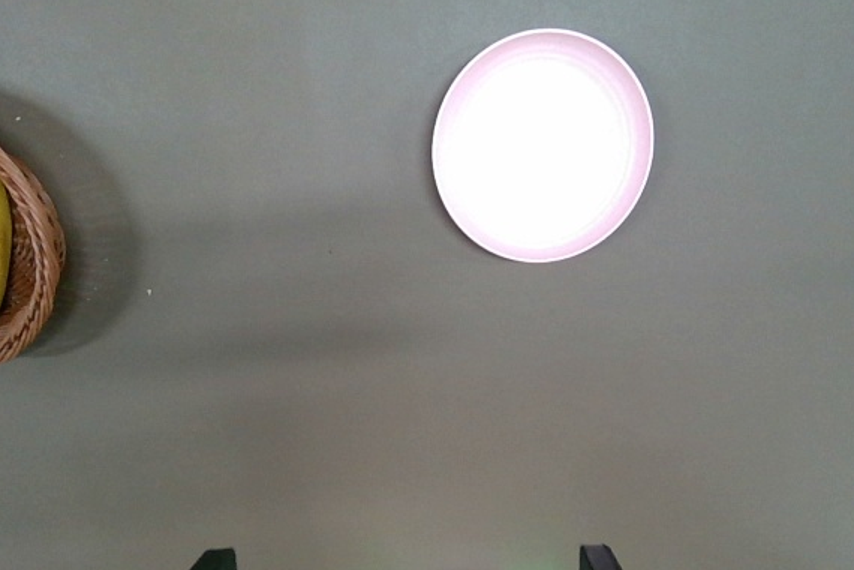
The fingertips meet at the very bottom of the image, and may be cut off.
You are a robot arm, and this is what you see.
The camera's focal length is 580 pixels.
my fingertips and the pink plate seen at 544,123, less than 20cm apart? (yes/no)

no

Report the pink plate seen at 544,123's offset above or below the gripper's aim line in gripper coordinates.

up by 21.3cm

